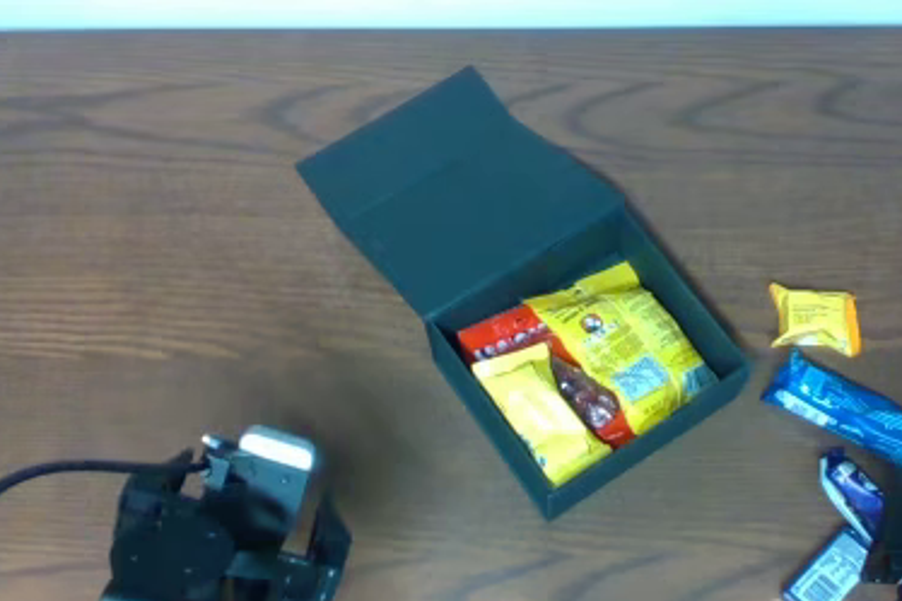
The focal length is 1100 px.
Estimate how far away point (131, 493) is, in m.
0.648
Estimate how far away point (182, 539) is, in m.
0.543
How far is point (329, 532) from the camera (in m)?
0.677
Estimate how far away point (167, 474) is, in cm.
66.3
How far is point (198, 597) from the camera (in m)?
0.525
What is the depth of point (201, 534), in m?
0.548
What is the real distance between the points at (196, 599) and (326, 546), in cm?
15.7
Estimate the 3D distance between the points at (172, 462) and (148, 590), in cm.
18.4
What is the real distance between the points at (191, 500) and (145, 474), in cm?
3.2
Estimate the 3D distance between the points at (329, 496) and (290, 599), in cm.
8.9
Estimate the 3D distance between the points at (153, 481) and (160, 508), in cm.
2.2
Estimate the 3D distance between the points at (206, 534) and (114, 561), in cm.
4.5
